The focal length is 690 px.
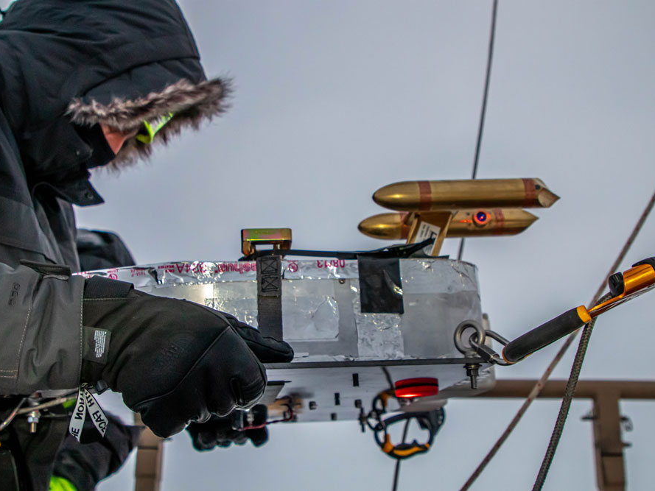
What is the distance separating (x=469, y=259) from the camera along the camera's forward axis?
196cm

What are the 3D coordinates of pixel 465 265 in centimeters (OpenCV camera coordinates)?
(20, 3, 98)

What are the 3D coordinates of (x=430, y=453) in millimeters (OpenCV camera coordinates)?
(270, 547, 1798)

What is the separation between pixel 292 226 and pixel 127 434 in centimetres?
67

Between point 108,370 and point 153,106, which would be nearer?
point 108,370

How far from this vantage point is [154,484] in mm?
1827

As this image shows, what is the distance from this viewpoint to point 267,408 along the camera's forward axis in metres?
1.14

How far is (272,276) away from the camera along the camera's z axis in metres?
0.92

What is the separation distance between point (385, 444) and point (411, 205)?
483 millimetres

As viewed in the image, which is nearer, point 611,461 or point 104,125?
point 104,125

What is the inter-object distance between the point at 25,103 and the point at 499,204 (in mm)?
821

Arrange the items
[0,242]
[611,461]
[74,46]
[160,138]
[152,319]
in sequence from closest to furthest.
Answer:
[152,319] → [0,242] → [74,46] → [160,138] → [611,461]

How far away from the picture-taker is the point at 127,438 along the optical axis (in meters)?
1.37

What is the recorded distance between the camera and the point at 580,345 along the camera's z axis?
33.8 inches

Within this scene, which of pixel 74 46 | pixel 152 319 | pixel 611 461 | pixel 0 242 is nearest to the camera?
pixel 152 319

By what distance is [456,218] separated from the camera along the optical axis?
1.24 metres

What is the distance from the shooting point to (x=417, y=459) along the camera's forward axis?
1729 mm

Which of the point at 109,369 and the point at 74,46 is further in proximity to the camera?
the point at 74,46

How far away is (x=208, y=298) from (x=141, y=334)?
0.61 ft

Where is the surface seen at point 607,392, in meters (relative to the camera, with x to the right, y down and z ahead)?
(0.90, 0.48, 2.21)

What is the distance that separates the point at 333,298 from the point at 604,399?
1604 mm

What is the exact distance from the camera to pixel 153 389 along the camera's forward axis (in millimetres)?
710

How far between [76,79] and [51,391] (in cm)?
57
